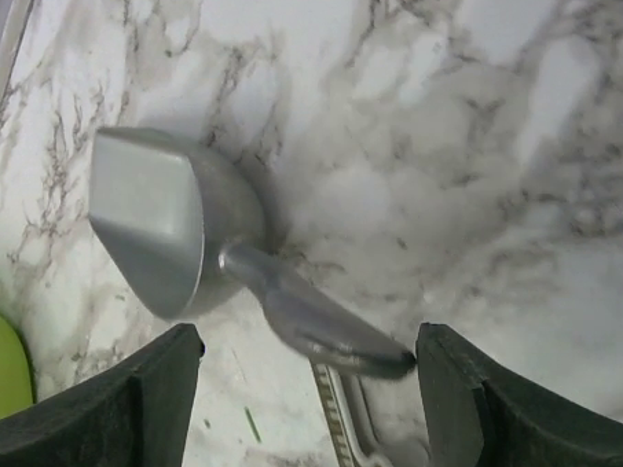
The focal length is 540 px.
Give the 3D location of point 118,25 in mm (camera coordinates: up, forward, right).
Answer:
(119, 322, -111)

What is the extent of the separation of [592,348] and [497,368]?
80 mm

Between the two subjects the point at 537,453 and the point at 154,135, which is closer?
the point at 537,453

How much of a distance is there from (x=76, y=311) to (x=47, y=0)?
8.27 inches

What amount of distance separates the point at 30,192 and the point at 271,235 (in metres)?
0.252

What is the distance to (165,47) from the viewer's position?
296 mm

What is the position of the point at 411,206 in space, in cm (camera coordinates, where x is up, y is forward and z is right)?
(1.0, 20.5, 3.8)

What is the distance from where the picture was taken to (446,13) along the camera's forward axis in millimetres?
192

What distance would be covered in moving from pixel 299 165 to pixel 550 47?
0.111 meters

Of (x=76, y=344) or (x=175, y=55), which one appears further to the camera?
(x=76, y=344)

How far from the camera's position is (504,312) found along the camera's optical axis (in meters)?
0.184

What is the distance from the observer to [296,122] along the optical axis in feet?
0.786

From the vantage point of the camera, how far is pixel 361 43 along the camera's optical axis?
216mm

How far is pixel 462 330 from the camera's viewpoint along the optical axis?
19.5 centimetres

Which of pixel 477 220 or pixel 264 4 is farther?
pixel 264 4

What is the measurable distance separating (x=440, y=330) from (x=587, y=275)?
63 mm

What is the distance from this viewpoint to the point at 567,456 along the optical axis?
0.061 m

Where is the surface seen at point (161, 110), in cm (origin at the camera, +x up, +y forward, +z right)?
(6.6, 30.2, -8.1)

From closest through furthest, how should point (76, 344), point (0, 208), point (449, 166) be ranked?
point (449, 166), point (76, 344), point (0, 208)

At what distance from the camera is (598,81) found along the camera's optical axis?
16.1cm

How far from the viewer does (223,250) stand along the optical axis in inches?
8.47

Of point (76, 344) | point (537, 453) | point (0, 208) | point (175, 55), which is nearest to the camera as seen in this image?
point (537, 453)

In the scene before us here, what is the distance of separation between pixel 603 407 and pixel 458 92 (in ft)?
0.378
